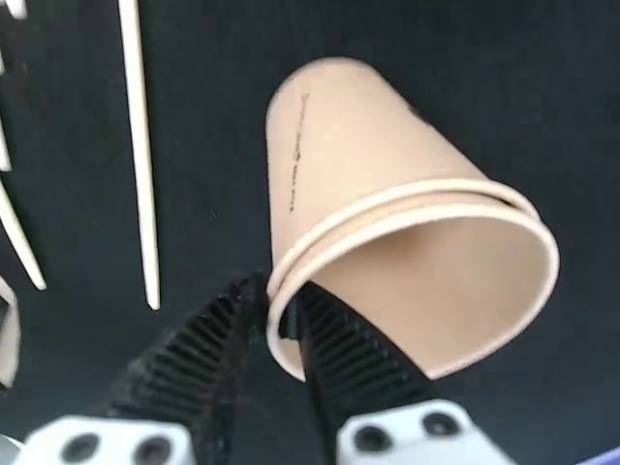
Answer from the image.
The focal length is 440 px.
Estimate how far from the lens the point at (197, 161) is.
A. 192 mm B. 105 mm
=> A.
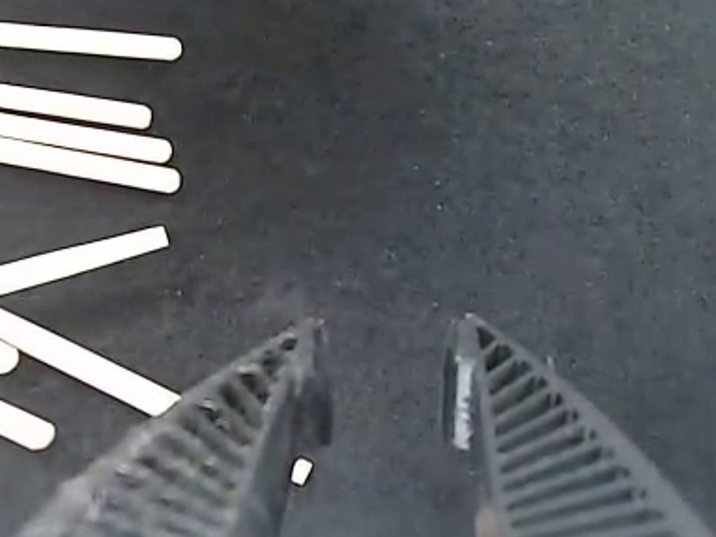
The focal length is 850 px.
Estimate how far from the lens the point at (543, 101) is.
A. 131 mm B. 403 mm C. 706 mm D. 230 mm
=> D.
